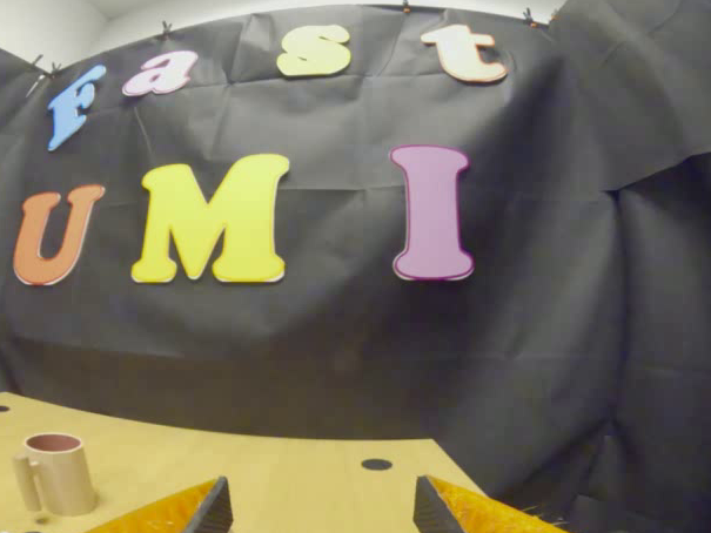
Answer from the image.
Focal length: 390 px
Prompt: How far from the camera would you say point <309, 323> is? Use a full sentence.
Response: The camera is separated from point <309, 323> by 696 mm.

Prompt: How far from the camera would you say the cup seen at <54, 474> is? Use a full sentence.
Response: The camera is separated from the cup seen at <54, 474> by 252 mm.

Prompt: How far from the camera would you say point <190, 419> is? Use a full sentence.
Response: The camera is separated from point <190, 419> by 679 mm.

Prompt: How far from the camera would you say point <361, 388> is? Use a full sentence.
Response: The camera is separated from point <361, 388> by 686 mm.

Prompt: How far from the camera would you say point <69, 379> is? Use a full sentence.
Response: The camera is separated from point <69, 379> by 689 mm.

Prompt: How far from the camera would you say point <589, 332> is? Use a full sentence.
Response: The camera is separated from point <589, 332> by 640 mm.

Prompt: Between point <220, 110> and point <195, 449>, which is nearer the lens? Use a full sentence.
Response: Point <195, 449> and point <220, 110> differ in depth, and the closer of them is point <195, 449>.

Prompt: Can you measure the cup seen at <54, 474> to point <309, 323>? Use a full sentence.
Response: A straight line from the cup seen at <54, 474> to point <309, 323> would be 525 mm long.

